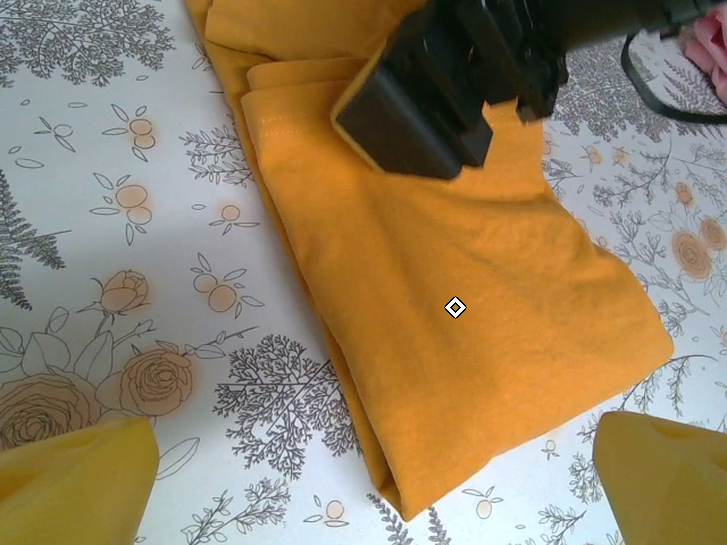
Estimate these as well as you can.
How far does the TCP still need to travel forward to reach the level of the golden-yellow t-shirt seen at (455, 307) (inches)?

3.9in

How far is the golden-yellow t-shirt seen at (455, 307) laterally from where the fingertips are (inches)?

right: 1.4in

